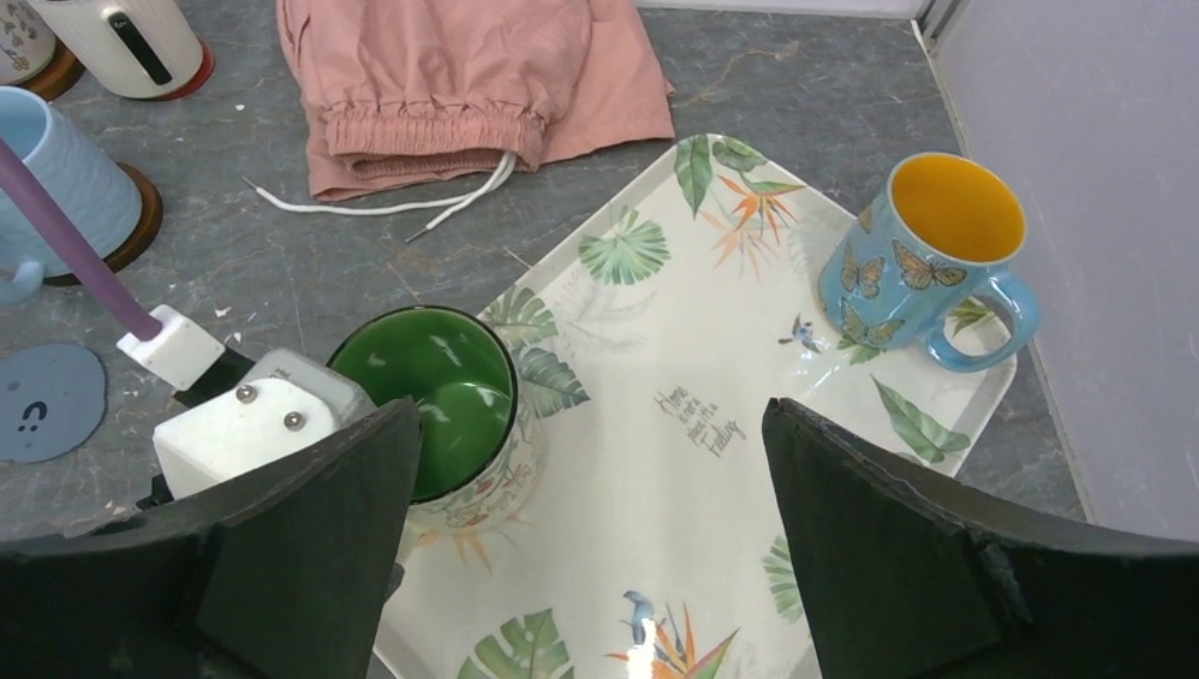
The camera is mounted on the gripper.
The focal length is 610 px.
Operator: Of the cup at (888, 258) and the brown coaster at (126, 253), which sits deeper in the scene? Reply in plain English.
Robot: I'd go with the brown coaster.
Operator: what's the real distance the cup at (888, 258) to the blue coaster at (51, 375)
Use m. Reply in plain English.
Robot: About 0.554 metres.
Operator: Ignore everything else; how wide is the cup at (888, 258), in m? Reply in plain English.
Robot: I'd put it at 0.119 metres.
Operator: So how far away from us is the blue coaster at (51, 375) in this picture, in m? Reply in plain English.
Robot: About 0.412 metres from the camera.
